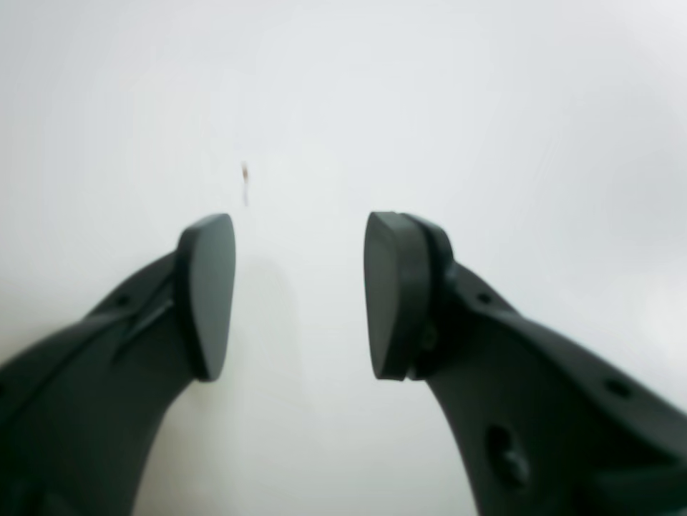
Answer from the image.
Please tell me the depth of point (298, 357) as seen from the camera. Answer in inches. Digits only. 6.8
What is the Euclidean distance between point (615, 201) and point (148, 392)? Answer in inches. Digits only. 8.9
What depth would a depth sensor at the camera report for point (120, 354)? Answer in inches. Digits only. 2.7
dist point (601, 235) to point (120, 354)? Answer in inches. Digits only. 8.4
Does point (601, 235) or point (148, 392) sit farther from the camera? point (601, 235)
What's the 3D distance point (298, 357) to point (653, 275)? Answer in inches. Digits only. 6.7
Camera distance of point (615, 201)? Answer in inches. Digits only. 8.1
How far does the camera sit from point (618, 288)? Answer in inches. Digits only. 7.5
